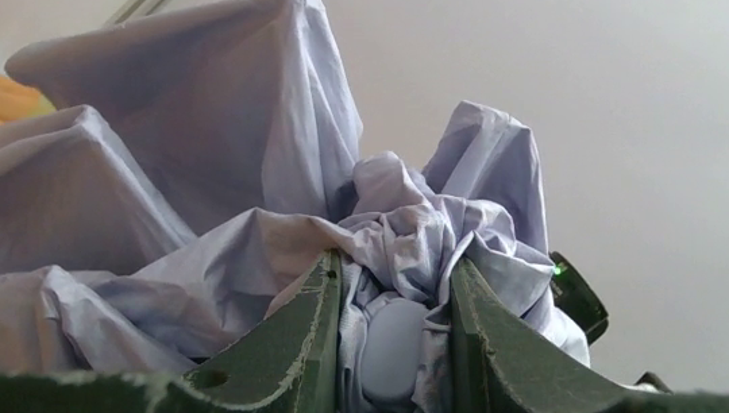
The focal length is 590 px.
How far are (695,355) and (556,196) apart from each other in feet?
0.910

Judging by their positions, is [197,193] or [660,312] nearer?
[197,193]

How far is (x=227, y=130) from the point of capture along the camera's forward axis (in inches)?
7.24

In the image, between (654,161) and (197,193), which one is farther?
(654,161)

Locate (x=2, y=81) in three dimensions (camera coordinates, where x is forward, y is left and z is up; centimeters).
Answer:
(80.5, 48.3, 16.7)

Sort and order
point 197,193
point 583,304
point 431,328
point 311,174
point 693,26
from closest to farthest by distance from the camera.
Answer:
point 431,328
point 311,174
point 197,193
point 583,304
point 693,26

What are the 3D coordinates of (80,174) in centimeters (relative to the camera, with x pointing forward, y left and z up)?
(17.9, 8.4, 1.0)

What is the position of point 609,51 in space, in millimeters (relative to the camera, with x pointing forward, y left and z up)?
(772, -336, 212)

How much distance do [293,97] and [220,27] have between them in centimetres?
3.7

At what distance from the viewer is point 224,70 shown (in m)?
0.183

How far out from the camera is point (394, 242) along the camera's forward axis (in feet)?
0.437

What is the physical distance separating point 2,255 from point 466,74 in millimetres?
708

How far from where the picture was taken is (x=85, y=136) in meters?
0.175

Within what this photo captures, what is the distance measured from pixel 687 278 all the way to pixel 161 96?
0.754 metres

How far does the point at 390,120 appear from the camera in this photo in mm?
838

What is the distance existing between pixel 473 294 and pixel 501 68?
0.746 meters

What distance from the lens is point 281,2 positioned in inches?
6.94

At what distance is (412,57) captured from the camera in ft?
2.734

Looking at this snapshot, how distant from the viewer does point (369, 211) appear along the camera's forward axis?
149 mm

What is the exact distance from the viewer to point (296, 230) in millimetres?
150

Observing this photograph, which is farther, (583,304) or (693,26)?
(693,26)

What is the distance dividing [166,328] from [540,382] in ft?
0.373

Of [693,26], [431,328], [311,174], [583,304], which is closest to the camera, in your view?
[431,328]
